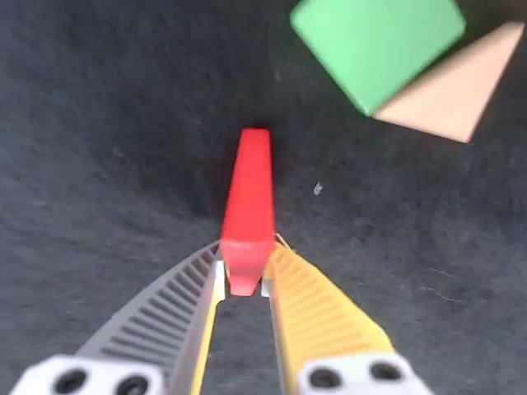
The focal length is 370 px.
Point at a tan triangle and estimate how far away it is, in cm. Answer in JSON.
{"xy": [448, 86], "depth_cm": 11.1}
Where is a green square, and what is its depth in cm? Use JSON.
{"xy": [377, 42], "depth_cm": 10.0}
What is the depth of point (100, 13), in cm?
9.8
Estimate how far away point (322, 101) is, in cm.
11.5
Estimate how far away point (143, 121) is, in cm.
11.1
